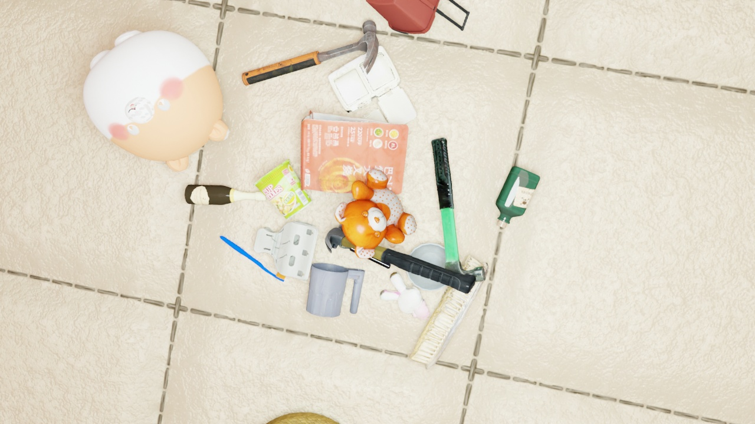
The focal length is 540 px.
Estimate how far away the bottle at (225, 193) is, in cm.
123.4
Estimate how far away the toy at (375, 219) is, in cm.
111.1
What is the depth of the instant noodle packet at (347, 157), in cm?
115.9
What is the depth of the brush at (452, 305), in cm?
118.3
